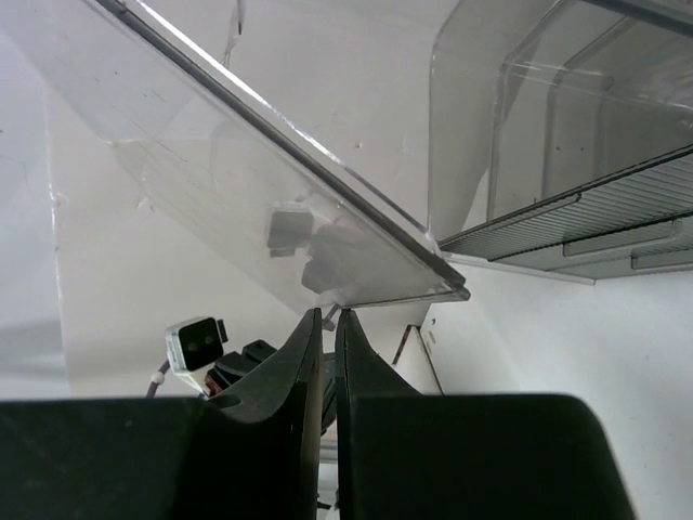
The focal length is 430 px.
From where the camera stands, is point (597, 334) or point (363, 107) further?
point (363, 107)

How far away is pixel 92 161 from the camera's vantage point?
535 millimetres

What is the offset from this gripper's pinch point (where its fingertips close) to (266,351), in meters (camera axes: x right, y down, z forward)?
(-0.067, 0.059, 0.231)

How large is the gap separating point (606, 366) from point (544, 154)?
17.7 centimetres

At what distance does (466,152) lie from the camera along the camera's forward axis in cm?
33.8

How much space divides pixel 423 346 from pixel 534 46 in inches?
18.20

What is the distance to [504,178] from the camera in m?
0.345

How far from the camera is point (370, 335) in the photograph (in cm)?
73.6

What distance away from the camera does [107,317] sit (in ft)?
2.110

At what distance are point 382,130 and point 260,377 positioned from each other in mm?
516

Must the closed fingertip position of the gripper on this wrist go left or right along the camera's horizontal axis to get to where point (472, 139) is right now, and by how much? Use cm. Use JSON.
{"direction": "right", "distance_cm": 10.3}

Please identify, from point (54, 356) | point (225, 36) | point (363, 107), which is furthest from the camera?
point (54, 356)

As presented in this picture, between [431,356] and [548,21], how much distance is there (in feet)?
1.517

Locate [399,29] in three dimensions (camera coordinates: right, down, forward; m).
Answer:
(0.060, -0.277, 0.505)

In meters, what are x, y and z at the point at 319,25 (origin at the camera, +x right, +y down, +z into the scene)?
(-0.033, -0.276, 0.493)

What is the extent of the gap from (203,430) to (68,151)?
2.021 feet

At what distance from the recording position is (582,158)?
13.79 inches

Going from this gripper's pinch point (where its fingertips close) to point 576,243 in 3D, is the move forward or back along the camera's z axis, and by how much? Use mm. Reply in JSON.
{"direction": "forward", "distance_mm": 107}

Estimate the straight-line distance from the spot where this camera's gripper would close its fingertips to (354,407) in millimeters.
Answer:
116

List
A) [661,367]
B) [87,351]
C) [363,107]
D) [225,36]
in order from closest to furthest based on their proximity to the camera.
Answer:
[661,367] → [225,36] → [363,107] → [87,351]

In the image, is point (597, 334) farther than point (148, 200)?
No

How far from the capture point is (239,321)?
67.8 centimetres

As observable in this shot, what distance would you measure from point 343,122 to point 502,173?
0.873 feet

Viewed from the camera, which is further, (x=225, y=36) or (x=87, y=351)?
(x=87, y=351)

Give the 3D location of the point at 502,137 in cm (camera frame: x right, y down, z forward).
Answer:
(12.4, -10.1, 34.1)

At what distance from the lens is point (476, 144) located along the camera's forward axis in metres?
0.338

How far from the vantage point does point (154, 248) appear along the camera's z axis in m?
0.600
